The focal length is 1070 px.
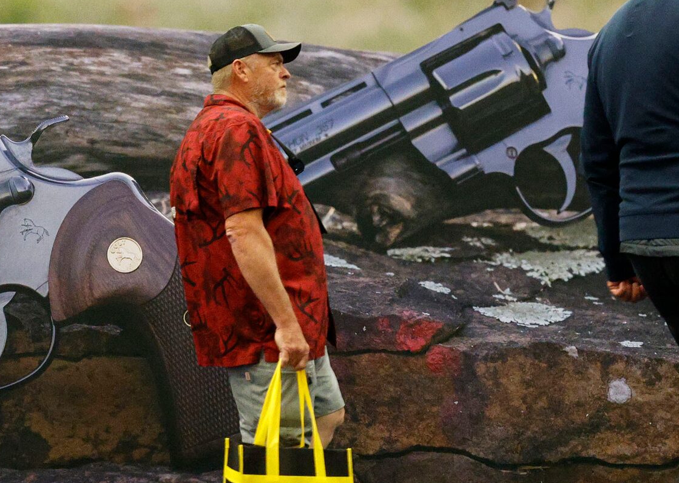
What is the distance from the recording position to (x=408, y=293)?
321 cm

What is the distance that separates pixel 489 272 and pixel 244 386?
1.33 meters

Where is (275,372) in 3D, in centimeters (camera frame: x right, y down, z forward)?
(-12, 25, 203)

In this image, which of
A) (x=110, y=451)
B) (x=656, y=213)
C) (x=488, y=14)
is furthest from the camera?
(x=488, y=14)

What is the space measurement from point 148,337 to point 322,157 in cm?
75

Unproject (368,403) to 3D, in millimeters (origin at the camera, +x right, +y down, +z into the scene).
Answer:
(76, 463, 3126)

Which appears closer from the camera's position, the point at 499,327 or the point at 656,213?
the point at 656,213

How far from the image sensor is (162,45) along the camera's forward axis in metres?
3.13

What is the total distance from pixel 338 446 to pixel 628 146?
155cm

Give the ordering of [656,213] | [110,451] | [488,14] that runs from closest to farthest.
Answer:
[656,213] → [110,451] → [488,14]

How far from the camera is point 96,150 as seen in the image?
3026 millimetres

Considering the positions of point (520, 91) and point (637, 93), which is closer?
point (637, 93)

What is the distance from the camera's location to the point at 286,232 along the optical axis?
2.15 meters

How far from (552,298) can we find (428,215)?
1.45 feet

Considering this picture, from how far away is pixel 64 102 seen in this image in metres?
3.02

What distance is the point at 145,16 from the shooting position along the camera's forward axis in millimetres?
3132

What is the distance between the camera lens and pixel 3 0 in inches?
119

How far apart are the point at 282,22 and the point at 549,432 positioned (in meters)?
1.44

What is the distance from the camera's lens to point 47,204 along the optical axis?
2956 millimetres

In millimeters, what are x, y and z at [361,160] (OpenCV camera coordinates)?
(61, -243, 3255)

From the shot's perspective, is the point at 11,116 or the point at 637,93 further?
the point at 11,116

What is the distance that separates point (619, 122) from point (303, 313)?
2.28 feet

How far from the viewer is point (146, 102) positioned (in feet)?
10.1
